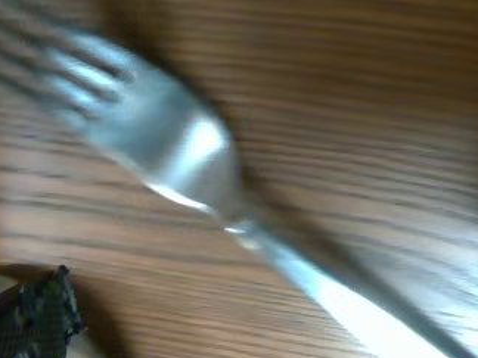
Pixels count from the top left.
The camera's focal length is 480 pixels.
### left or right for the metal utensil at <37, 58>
Left.

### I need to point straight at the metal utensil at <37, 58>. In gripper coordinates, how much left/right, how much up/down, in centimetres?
6.3 centimetres left, then 3.7 centimetres up.

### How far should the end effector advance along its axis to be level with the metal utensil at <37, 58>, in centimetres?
4.0 centimetres.

